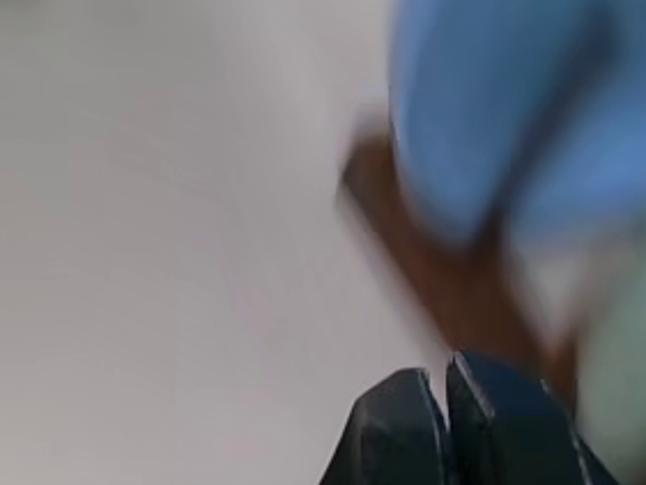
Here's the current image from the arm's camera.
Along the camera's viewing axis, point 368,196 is 25.2 cm out.
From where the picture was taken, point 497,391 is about 7.8 cm away.
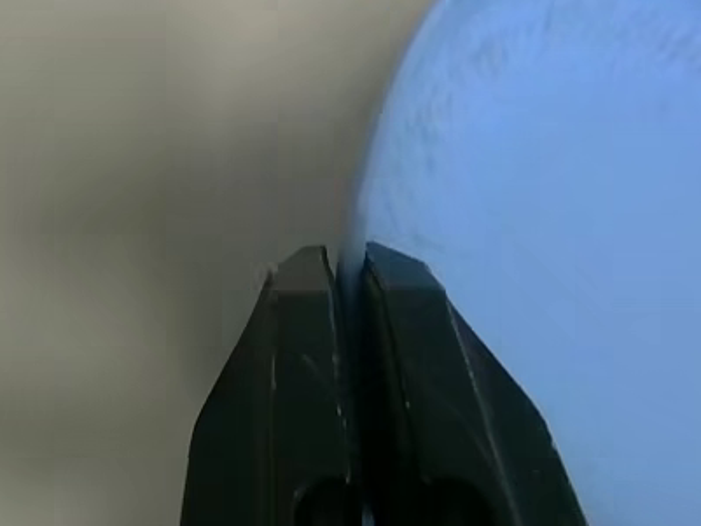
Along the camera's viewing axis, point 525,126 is 14.5 cm out.
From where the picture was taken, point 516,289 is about 13.9 cm away.
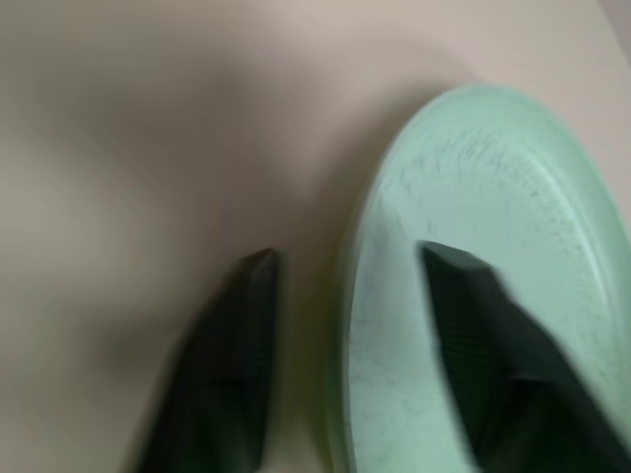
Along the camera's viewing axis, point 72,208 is 8.4 cm out.
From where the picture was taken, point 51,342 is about 7.7 cm away.
